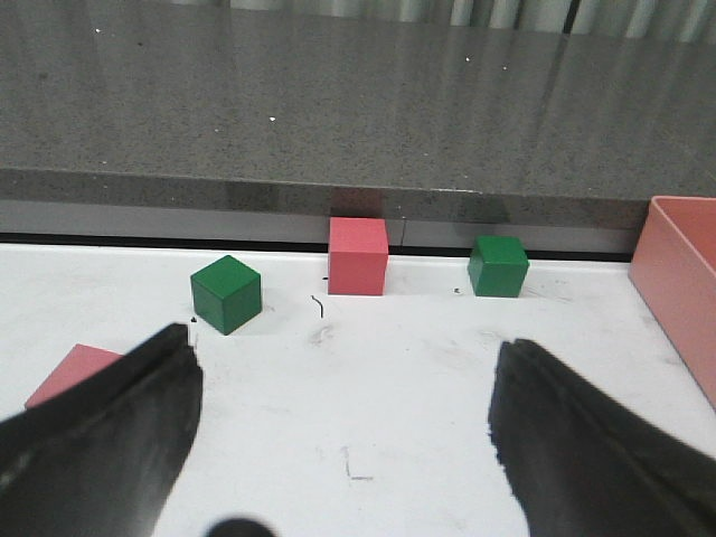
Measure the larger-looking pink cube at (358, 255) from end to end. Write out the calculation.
Physical size ≈ 8.1 cm
Edge pixels: (358, 218), (358, 294)
Apparent size = 294 - 218 = 76 px
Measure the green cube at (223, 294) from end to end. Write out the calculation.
Physical size ≈ 7.3 cm
Edge pixels: (197, 313), (256, 272)
Apparent size = √((256 - 197)² + (313 - 272)²) = 72 px
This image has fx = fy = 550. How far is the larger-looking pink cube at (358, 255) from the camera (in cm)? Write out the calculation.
Distance from the camera = focal length × physical size / apparent size = 550 × 8.1 / 76 = 58.6 cm
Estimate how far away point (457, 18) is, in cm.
111.1
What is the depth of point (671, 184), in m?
0.64
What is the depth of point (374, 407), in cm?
47.1
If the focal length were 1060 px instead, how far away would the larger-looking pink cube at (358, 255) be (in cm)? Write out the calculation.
Distance from the camera = focal length × physical size / apparent size = 1060 × 8.1 / 76 = 113.0 cm
